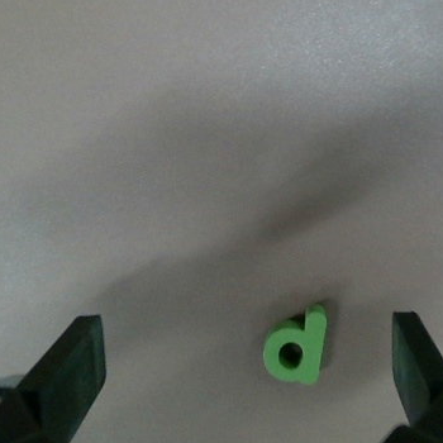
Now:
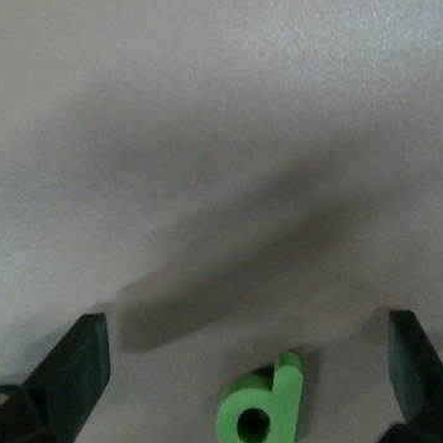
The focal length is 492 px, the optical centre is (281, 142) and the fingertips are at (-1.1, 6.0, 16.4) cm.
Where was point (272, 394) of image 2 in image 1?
[304, 332]
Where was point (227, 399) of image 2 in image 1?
[271, 335]
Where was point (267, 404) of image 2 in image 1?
[301, 340]
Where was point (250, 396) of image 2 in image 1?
[288, 334]
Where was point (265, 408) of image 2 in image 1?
[299, 342]
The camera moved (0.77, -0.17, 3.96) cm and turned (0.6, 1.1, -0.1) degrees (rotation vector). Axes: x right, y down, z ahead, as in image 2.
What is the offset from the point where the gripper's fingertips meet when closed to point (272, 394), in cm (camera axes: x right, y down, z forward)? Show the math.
Same point in image 1: (304, 332)
Lens distortion: small
With the camera's turn undone = (304, 332) rotated by (-0.6, -1.1, 0.1) degrees = (294, 338)
Disparity in y = 338 − 394 = -56 px
Pixels from centre = 338 − 142 = 196 px
Depth = (focal length × move down − pixels from centre × move ahead) / disparity = (492 × (-0.17) − 196 × 3.96) / (-56) = (-83.64 − 776.16) / (-56) = -859.8 / (-56) = 15.4 cm
Right of the camera = (x − centre x) × depth / focal length = (272 − 281) × 15.4 / 492 = -0.3 cm
Down from the camera = (y − centre y) × depth / focal length = (394 − 142) × 15.4 / 492 = 7.9 cm
From the fingertips = (right, down, depth) − fingertips = (-0.3, 7.9, 15.4) − (-1.1, 6.0, 16.4) = (0.8, 1.9, -1.0) cm
Between the fingers? no
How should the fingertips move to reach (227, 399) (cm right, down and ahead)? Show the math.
Same point in image 1: (271, 335)
Lens distortion: small
With the camera's turn undone = (271, 335) rotated by (-0.6, -1.1, 0.1) degrees = (261, 341)
Disparity in y = 341 − 399 = -58 px
Pixels from centre = 341 − 142 = 199 px
Depth = (focal length × move down − pixels from centre × move ahead) / disparity = (492 × (-0.17) − 199 × 3.96) / (-58) = (-83.64 − 788.04) / (-58) = -871.68 / (-58) = 15.0 cm
Right of the camera = (x − centre x) × depth / focal length = (227 − 281) × 15.0 / 492 = -1.6 cm
Down from the camera = (y − centre y) × depth / focal length = (399 − 142) × 15.0 / 492 = 7.8 cm
From the fingertips = (right, down, depth) − fingertips = (-1.6, 7.8, 15.0) − (-1.1, 6.0, 16.4) = (-0.5, 1.8, -1.4) cm
Between the fingers? maybe
